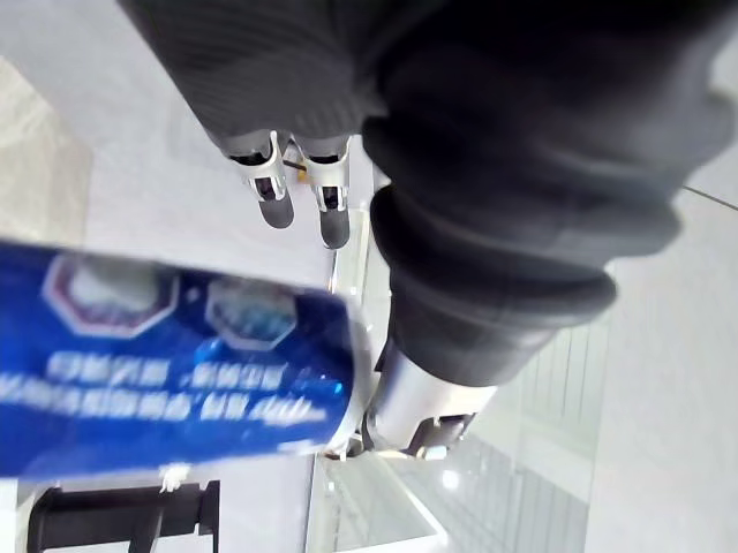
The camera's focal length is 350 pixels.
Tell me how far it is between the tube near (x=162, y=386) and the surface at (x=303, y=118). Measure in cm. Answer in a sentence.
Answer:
A straight line from the tube near (x=162, y=386) to the surface at (x=303, y=118) would be 7.3 centimetres long.
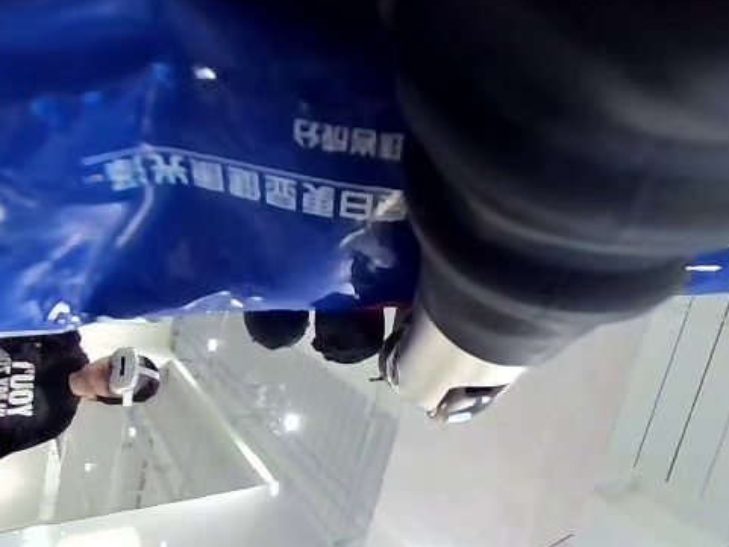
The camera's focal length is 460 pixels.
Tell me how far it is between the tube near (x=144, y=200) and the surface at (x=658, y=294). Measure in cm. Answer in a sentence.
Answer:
A straight line from the tube near (x=144, y=200) to the surface at (x=658, y=294) would be 8.5 centimetres long.
